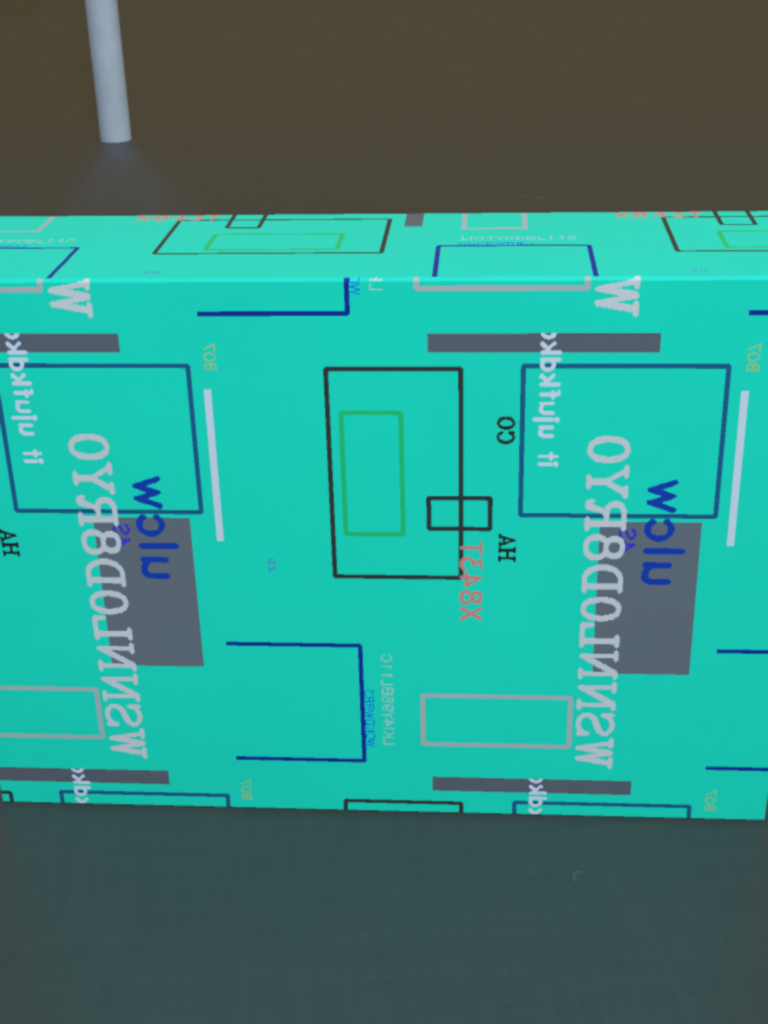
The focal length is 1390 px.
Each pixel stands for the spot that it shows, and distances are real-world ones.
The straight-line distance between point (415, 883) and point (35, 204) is 31.9 inches.
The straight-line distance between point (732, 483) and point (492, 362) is 2.6 inches.
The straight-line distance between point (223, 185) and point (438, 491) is 31.5 inches.
